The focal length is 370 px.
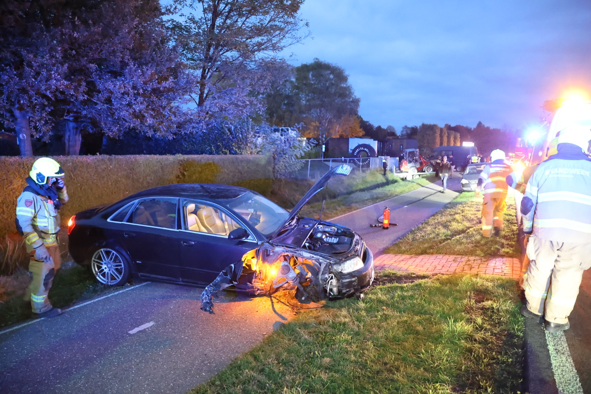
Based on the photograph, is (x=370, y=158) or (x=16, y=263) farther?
(x=370, y=158)

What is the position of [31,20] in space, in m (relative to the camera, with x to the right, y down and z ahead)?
(-6.38, -4.27, 9.03)

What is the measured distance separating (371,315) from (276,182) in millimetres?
11956

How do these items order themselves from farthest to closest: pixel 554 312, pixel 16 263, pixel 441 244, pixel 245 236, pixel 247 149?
pixel 247 149
pixel 441 244
pixel 16 263
pixel 245 236
pixel 554 312

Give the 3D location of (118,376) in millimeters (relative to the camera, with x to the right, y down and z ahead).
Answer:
(-1585, 1607, 3346)

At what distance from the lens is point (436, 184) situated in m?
22.4

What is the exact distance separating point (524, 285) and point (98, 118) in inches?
423

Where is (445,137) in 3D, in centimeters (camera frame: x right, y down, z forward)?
(2784, -1104, 6919)

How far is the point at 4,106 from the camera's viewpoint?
870cm

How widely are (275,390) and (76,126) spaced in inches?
509

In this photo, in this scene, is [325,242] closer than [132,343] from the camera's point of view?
No

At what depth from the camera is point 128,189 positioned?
9.75 m

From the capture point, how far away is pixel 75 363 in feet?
11.7

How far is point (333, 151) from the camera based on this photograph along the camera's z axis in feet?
123

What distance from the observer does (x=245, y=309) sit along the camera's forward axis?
4664 millimetres

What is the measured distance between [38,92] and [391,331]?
31.0 ft

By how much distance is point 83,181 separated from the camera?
8445 mm

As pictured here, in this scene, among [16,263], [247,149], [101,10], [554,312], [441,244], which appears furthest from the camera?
[247,149]

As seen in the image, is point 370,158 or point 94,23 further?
point 370,158

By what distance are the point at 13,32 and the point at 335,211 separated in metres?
9.62

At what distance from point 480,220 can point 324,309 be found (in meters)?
6.87

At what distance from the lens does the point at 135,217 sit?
17.7ft

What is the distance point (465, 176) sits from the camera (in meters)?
17.7
